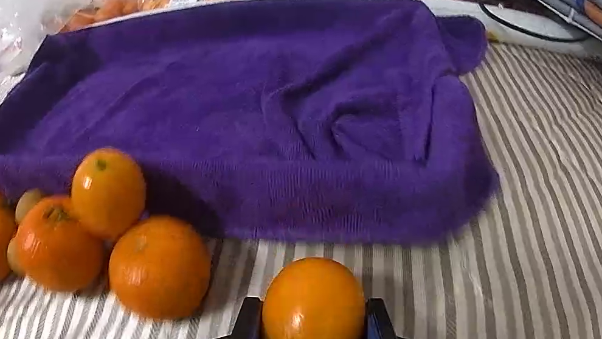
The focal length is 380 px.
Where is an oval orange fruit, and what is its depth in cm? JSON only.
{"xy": [314, 306], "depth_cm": 10.0}
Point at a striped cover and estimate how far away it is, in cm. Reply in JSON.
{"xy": [601, 284], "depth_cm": 12.5}
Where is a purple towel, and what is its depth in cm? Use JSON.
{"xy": [311, 119], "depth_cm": 19.5}
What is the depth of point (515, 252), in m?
0.14
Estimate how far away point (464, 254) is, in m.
0.14
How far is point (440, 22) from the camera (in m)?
0.25
